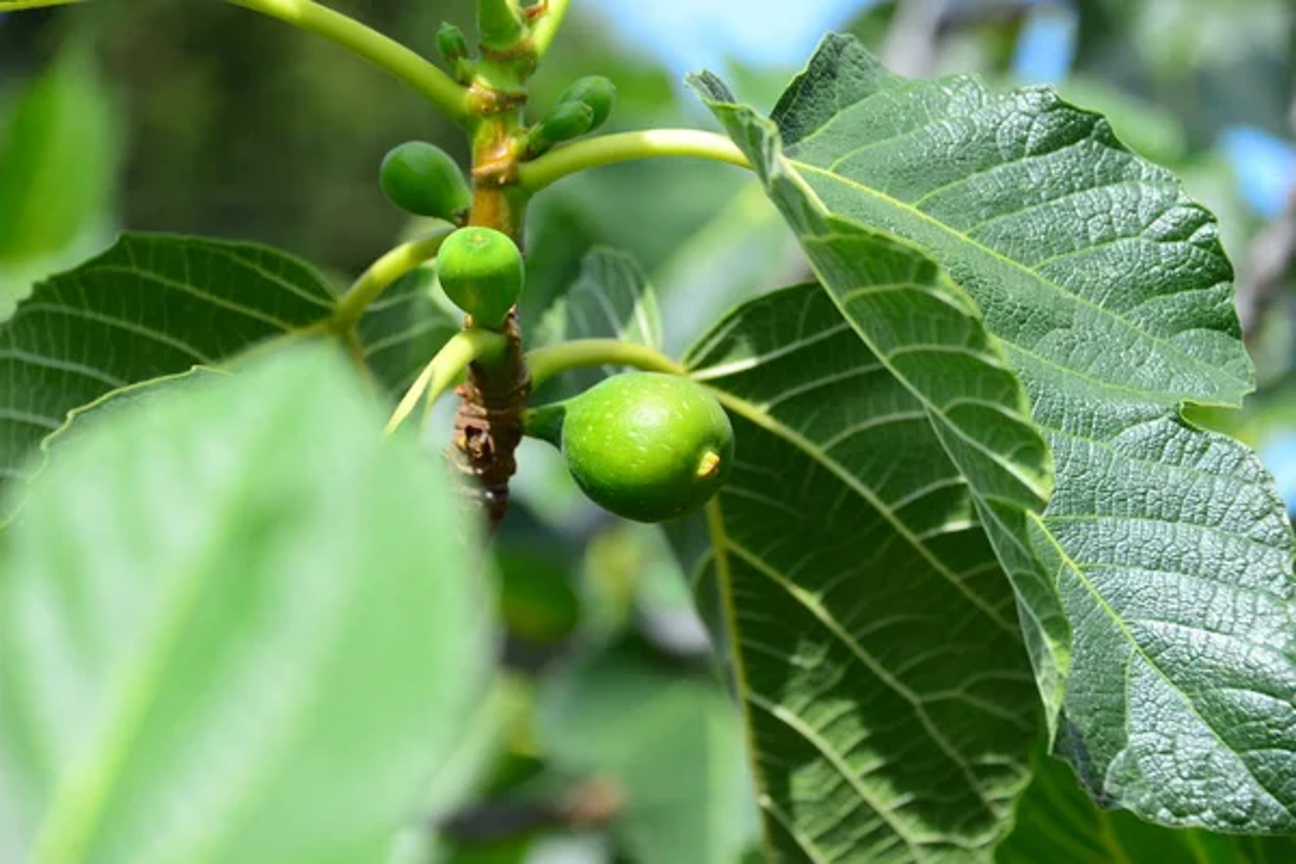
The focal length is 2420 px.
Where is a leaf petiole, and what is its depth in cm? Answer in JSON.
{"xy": [627, 154], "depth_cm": 48.1}
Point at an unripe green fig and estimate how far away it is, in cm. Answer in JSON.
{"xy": [642, 443], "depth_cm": 45.5}
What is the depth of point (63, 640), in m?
0.277
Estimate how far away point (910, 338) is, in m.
0.430
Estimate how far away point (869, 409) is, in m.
0.523
